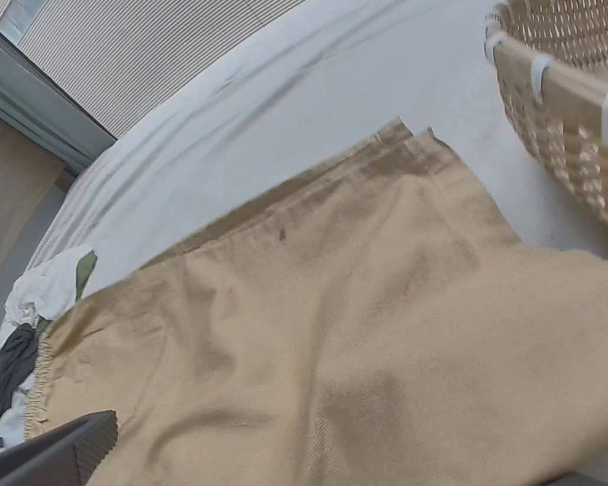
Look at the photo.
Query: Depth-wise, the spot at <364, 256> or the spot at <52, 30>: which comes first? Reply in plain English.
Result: Closer: the spot at <364, 256>
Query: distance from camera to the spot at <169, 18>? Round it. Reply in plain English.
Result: I'd estimate 91 cm.
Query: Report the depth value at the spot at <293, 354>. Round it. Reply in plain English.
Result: Looks like 15 cm.
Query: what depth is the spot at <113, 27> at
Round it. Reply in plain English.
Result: Depth: 88 cm.
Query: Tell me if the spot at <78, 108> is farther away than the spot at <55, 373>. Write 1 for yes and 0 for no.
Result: 1
